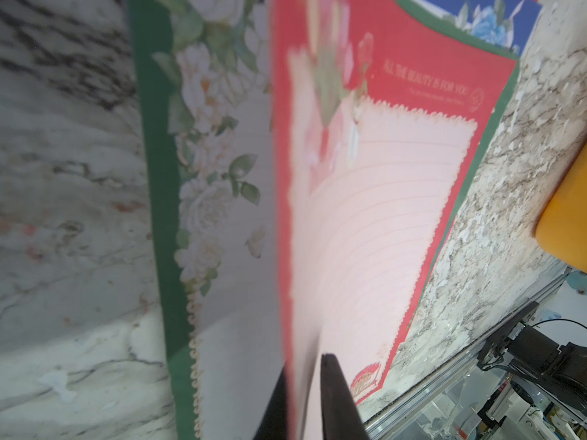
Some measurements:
The surface at (557,401) or the surface at (133,417): which one is nearer the camera? Return JSON.
=> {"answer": "surface at (133,417)"}
For this photo, is the surface at (496,259) or the surface at (396,173) closer to the camera? Return JSON.
=> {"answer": "surface at (396,173)"}
Depth reading at the surface at (175,325) in mm? Return JSON.
=> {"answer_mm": 95}
What's the camera depth reading for the surface at (142,117) in mm? Return JSON.
=> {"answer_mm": 66}
How far into the scene is the surface at (47,310), counting from the camera in mm? Return JSON.
=> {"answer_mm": 76}
Could you work out the distance between the surface at (142,117) and the surface at (557,401) in mm? Return JSON.
=> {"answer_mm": 619}
What is the true 3D distance from the surface at (47,310) to the surface at (133,417) in mm? Return JSON.
=> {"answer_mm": 61}
